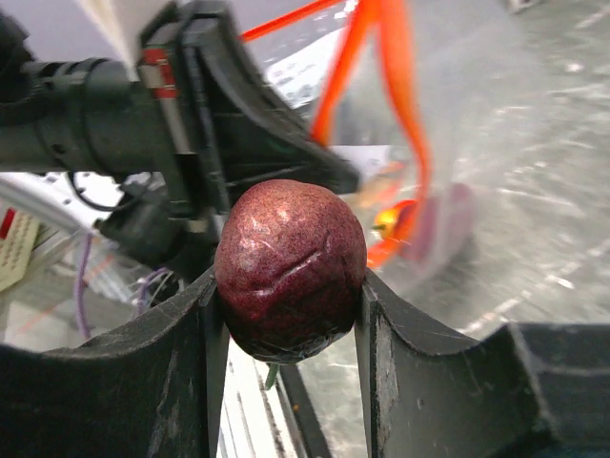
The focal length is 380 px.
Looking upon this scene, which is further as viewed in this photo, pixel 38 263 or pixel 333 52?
pixel 38 263

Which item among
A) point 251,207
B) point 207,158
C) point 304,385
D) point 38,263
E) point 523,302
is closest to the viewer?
point 251,207

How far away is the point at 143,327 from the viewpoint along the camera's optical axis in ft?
0.272

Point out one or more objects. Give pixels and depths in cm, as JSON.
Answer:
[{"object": "round dark red fruit", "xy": [291, 259], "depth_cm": 10.5}]

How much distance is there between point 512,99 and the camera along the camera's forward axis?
0.432 metres

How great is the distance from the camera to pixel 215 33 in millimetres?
161

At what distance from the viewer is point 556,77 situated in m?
0.420

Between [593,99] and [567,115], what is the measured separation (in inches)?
1.17

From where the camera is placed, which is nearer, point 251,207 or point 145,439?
point 145,439

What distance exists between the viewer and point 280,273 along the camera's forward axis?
0.343 ft

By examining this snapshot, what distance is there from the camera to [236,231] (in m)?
0.113

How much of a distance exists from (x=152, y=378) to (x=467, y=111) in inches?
18.56

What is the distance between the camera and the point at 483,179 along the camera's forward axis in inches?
15.70

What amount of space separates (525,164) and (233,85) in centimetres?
33.7

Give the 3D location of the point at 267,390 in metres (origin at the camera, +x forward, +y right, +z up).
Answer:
(0.387, -0.047, -0.170)

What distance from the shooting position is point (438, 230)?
0.393 m

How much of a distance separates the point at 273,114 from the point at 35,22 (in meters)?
0.506

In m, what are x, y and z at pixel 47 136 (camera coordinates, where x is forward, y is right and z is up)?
(0.180, -0.129, 0.043)
